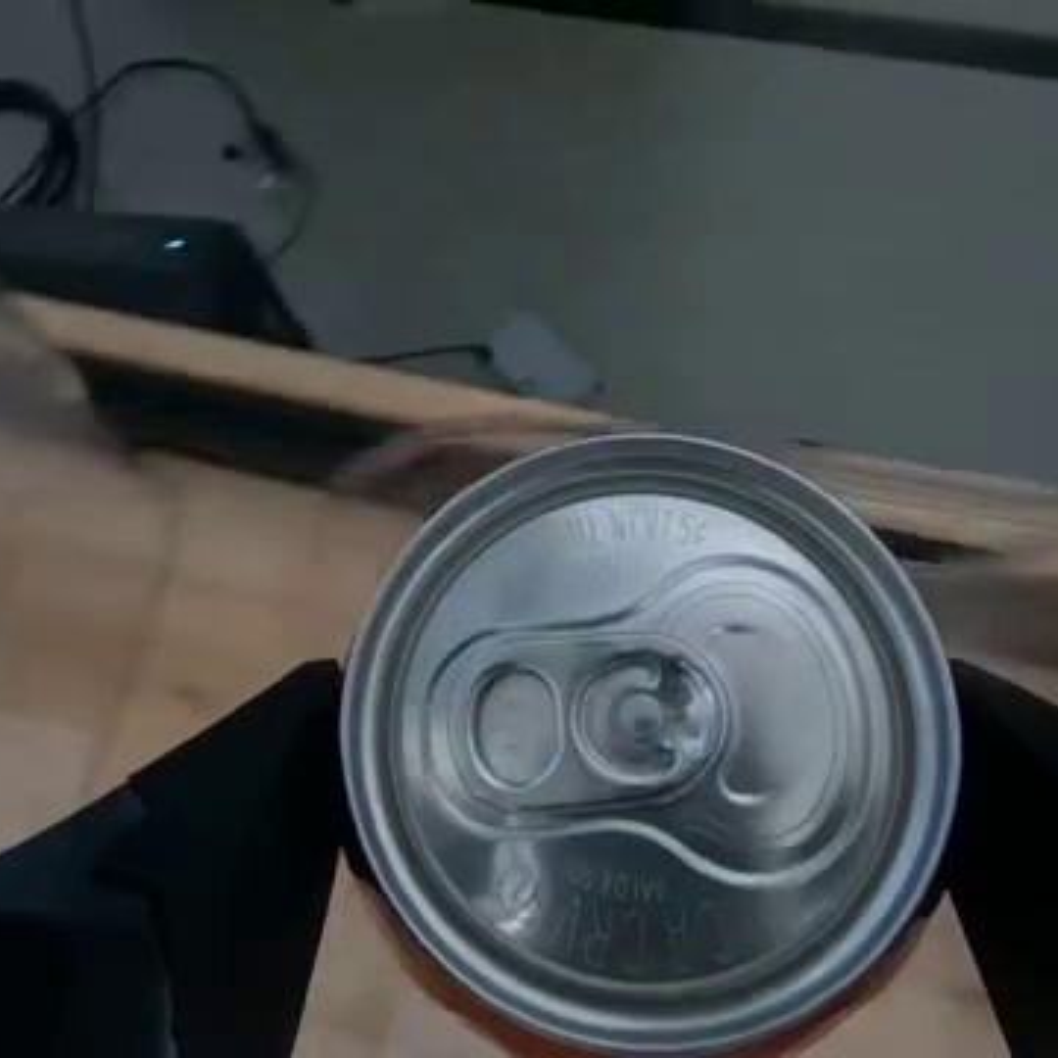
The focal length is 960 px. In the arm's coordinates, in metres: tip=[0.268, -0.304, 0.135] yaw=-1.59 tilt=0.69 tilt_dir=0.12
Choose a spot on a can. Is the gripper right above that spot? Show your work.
Can: pixel (650, 730)
Spot straight below the gripper: (619, 697)
Gap right in the picture ≈ 0.003 m
Gap up in the picture ≈ -0.007 m
Picture right, in the arm's axes = (cos(yaw), sin(yaw)) = (cos(-1.59), sin(-1.59)) = (-0.019, -1.000)
Picture up, in the arm's axes = (-sin(yaw), cos(yaw)) = (1.000, -0.019)
Move = gap right · picture right + gap up · picture up = 0.003 · (-0.019, -1.000) + (-0.007) · (1.000, -0.019) = (-0.007, -0.003) m
Target = tip + move = (0.268, -0.304) + (-0.007, -0.003) = (0.261, -0.307) m
Length of the move = √((-0.007)² + (-0.003)²) = 0.008 m
Lined up (within 0.02 m)? 0.008 < 0.02, so yes
